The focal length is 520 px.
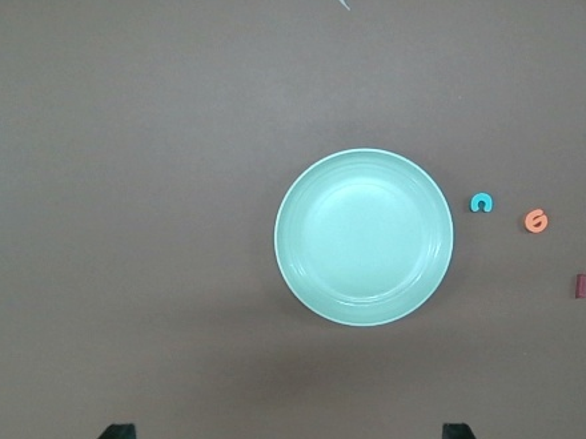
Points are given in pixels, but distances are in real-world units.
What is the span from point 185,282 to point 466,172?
347 mm

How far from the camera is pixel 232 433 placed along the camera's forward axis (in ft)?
2.02

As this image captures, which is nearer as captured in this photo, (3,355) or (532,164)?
(532,164)

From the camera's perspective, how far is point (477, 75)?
1.869 ft

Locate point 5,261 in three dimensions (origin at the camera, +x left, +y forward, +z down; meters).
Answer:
(0.332, 0.613, 0.049)

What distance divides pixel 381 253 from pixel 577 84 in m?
0.29

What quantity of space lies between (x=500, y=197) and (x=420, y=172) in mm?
105

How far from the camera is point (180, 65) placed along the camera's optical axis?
1.921 ft

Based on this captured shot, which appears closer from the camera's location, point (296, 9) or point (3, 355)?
point (296, 9)

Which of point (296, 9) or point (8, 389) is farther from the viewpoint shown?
point (8, 389)

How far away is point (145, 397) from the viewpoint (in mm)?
618

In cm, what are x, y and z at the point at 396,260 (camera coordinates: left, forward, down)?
(-11.9, 58.5, 4.7)

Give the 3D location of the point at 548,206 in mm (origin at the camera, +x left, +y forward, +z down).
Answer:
(-294, 577, -15)

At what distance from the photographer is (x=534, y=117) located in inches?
22.44

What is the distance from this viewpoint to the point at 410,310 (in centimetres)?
56.9

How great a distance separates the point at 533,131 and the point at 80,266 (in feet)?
1.78

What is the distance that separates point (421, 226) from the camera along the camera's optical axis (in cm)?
58.0

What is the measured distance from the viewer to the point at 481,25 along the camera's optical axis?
566mm

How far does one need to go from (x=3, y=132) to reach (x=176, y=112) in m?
0.20

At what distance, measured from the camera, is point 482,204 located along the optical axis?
22.69 inches

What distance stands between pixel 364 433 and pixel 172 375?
24.0 centimetres
